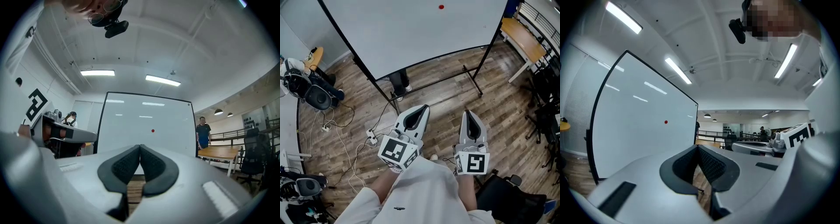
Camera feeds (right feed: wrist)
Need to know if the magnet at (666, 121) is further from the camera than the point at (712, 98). nope
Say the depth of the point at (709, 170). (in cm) 6.9
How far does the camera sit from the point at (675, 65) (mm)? 1505
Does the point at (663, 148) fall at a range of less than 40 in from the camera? yep
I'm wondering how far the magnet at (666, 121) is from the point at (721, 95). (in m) 3.217
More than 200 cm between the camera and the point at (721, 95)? yep
